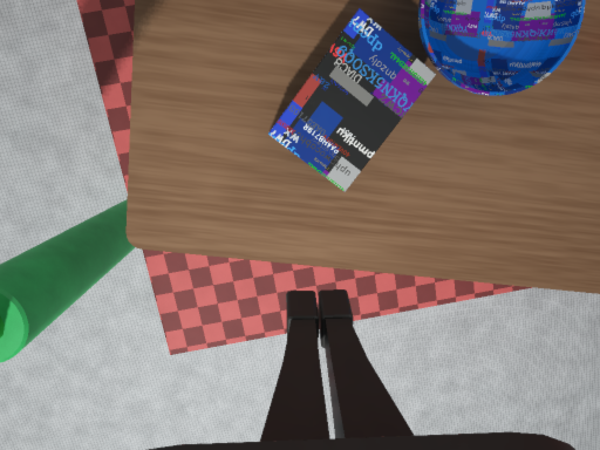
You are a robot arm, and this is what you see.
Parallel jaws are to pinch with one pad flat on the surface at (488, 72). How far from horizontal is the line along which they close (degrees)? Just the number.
49
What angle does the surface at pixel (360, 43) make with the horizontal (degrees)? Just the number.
0
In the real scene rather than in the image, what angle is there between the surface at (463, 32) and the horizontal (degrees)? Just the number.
0
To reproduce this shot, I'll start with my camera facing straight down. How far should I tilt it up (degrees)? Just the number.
13
